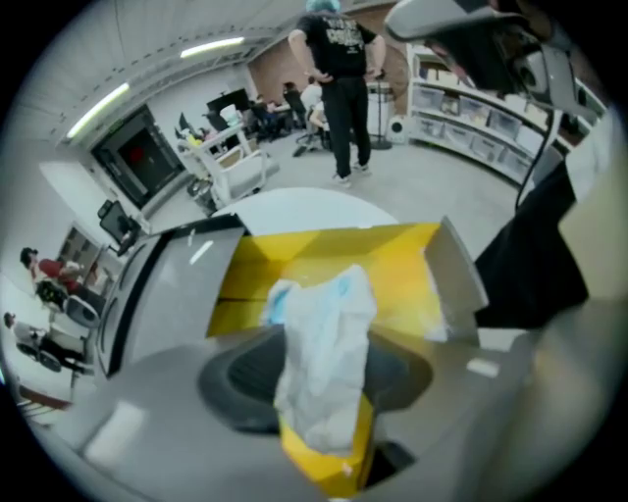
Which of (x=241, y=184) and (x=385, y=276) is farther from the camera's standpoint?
(x=241, y=184)

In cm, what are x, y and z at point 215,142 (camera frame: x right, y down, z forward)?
(-100.6, -111.1, 111.9)

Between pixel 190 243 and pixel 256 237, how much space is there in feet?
0.270

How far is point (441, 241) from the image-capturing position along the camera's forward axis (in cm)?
10.4

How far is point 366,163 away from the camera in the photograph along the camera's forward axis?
1.342m

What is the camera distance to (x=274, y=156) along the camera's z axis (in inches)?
89.73

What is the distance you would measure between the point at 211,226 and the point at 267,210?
0.134m

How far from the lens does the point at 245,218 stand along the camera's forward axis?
25.4 centimetres

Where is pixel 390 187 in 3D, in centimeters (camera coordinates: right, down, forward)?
(71.6, -61.9, 125.9)

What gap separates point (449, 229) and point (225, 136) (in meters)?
1.921

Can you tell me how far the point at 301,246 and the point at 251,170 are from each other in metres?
1.002

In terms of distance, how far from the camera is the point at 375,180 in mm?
1352

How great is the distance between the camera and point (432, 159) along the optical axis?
147.5 cm

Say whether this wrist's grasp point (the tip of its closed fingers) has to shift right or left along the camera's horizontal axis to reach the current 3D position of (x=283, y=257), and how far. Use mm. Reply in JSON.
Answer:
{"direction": "left", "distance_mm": 41}

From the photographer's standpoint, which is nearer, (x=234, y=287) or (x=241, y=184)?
(x=234, y=287)

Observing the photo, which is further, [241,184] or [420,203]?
[420,203]

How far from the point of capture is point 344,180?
1303mm

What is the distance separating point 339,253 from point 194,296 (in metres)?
0.134

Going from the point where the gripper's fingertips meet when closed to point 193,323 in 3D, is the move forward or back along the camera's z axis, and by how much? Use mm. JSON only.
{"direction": "back", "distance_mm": 25}

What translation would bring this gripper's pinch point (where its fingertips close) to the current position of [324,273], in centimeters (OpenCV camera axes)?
(0.1, -3.3, 3.0)

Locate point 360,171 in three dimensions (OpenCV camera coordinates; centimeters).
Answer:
(49.5, -88.6, 145.1)

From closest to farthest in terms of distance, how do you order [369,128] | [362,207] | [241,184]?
[362,207], [241,184], [369,128]

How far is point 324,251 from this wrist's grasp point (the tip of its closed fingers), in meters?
0.063

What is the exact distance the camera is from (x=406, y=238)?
0.122 metres

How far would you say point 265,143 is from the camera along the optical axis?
3007 millimetres

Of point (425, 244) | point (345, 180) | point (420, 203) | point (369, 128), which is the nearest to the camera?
point (425, 244)

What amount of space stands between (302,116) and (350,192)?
1816 millimetres
